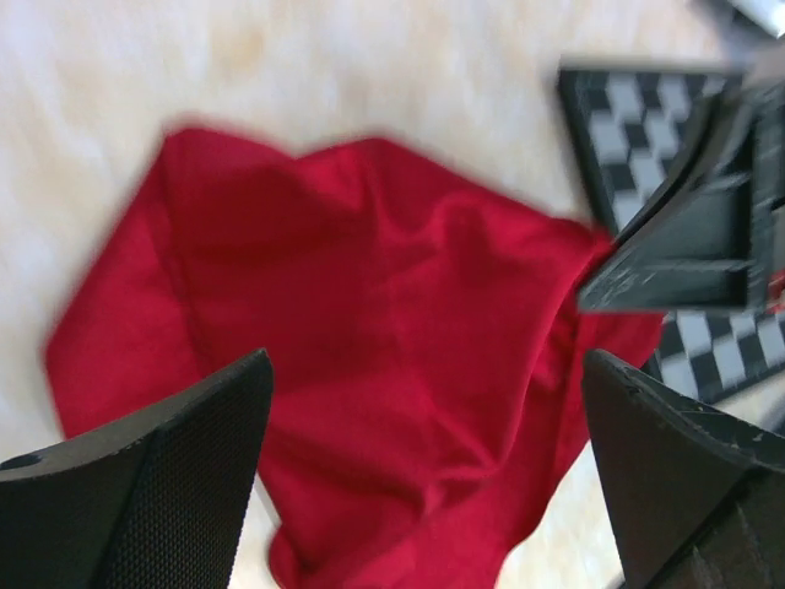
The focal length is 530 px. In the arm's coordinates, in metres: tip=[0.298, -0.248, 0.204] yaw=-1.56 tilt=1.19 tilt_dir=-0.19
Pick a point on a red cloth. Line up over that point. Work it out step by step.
Red cloth: pixel (340, 258)
Going straight down, the gripper lands at: (293, 402)
Error right in the image ≈ 0.017 m
Error up in the image ≈ 0.080 m
Image right, in the arm's axes = (cos(yaw), sin(yaw)) = (cos(-1.56), sin(-1.56)) = (0.011, -1.000)
Image up, in the arm's axes = (-sin(yaw), cos(yaw)) = (1.000, 0.011)
Move = error right · image right + error up · image up = 0.017 · (0.011, -1.000) + 0.080 · (1.000, 0.011) = (0.080, -0.016) m
New position = tip + move = (0.298, -0.248) + (0.080, -0.016) = (0.378, -0.264) m
Length of the move = √(0.080² + (-0.016)²) = 0.082 m
Lined up before moving (within 0.02 m)? 0.082 ≥ 0.02, so no
